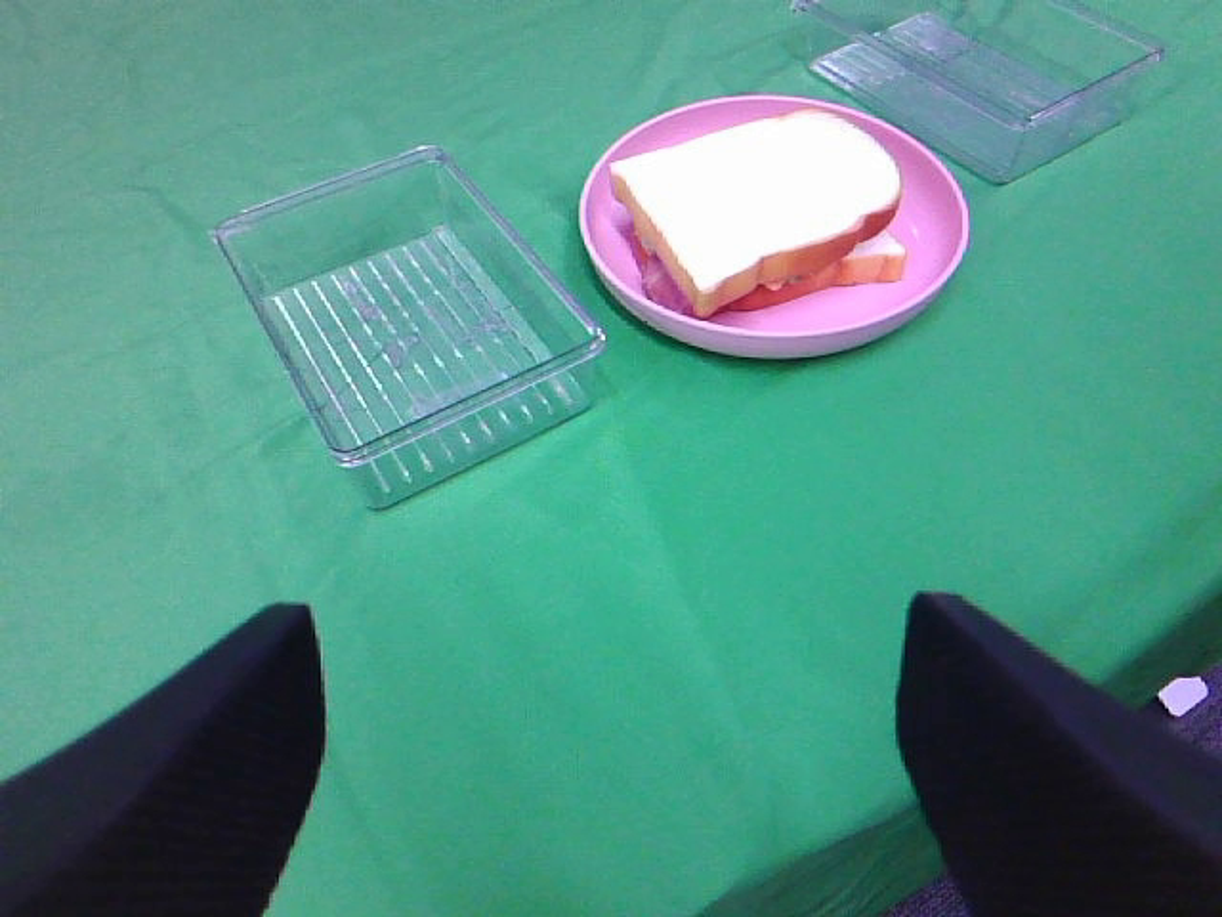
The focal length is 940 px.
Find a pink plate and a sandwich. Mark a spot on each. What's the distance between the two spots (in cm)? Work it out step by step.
Pink plate: pixel (927, 237), depth ≈ 52.5 cm
Sandwich: pixel (762, 209), depth ≈ 49.1 cm
Offset in the image plane ≈ 9.7 cm
Depth offset = 52.5 − 49.1 = 3.4 cm
Distance = √(offset in the image plane² + depth offset²) = √(9.7² + 3.4²) = 10.3 cm
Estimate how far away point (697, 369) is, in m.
0.48
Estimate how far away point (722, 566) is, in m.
0.41
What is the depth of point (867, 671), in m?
0.38
